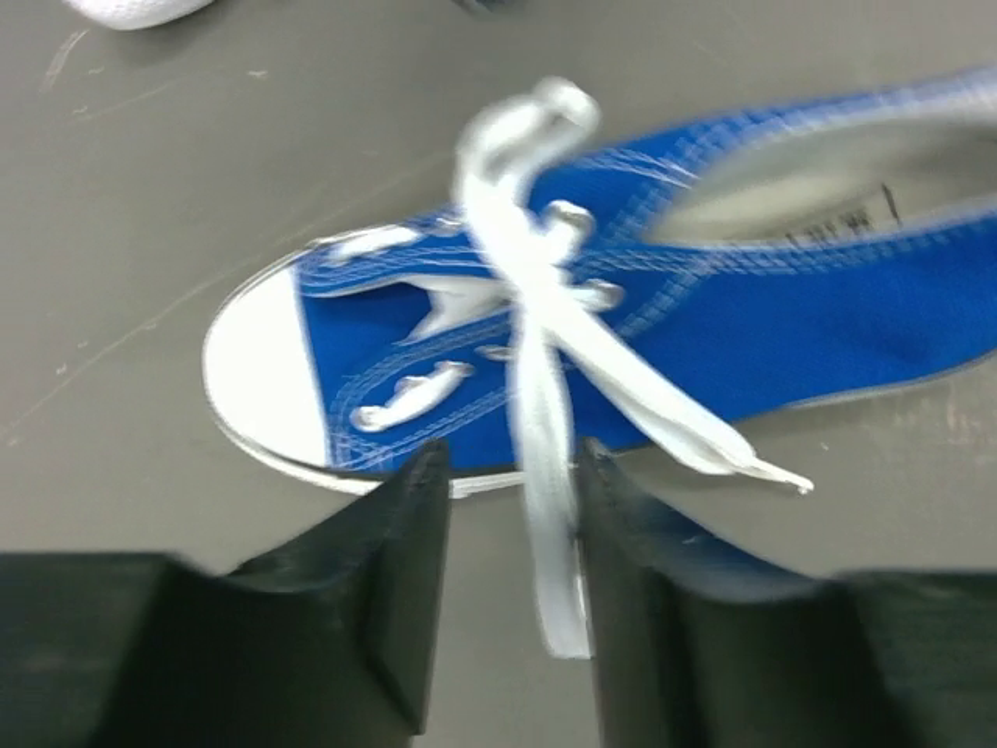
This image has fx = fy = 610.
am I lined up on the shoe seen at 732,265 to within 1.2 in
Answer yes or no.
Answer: No.
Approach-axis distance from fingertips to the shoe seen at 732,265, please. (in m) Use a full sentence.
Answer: The approach depth from the fingertips to the shoe seen at 732,265 is about 0.033 m.
